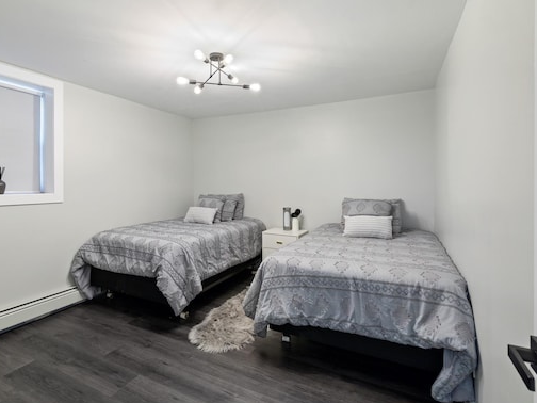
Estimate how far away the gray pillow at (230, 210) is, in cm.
428.1
